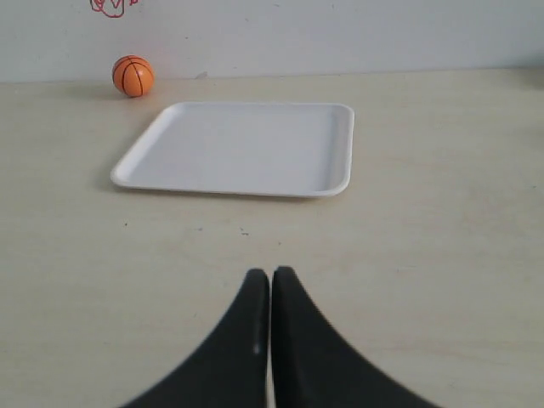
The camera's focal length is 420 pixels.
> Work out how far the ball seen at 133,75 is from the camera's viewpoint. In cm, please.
approx. 62.0 cm
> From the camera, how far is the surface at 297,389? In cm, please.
approx. 6.4 cm
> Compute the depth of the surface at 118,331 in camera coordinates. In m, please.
approx. 0.311 m
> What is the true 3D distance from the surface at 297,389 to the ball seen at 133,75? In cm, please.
approx. 62.5 cm
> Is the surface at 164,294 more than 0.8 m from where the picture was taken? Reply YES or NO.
NO
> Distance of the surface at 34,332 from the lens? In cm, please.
approx. 31.7 cm
